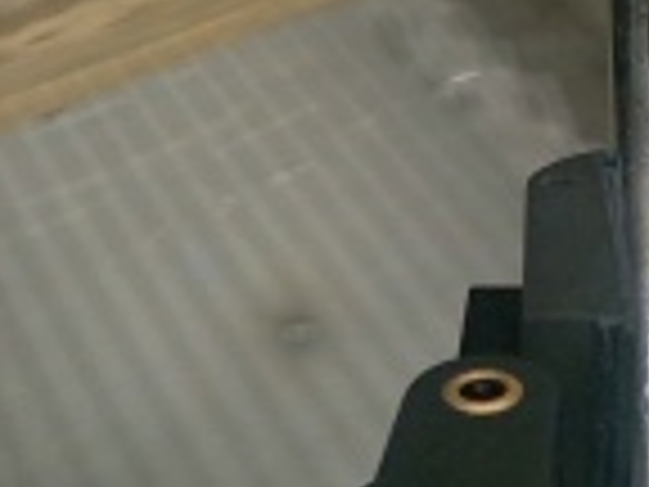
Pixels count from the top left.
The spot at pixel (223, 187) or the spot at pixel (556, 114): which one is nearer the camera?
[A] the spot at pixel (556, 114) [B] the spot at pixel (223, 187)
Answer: A
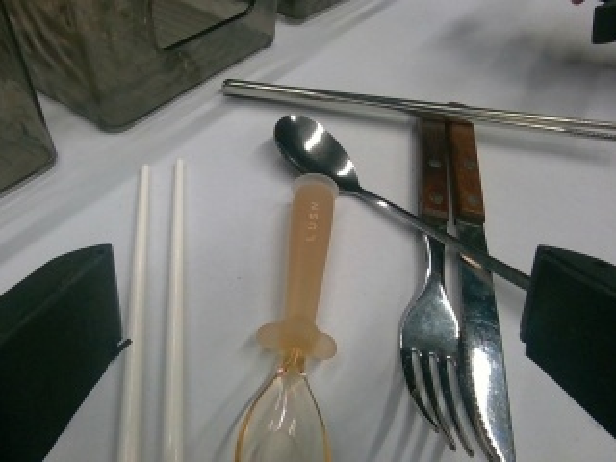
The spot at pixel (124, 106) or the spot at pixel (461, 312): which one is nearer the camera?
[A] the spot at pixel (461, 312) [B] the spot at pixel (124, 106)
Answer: A
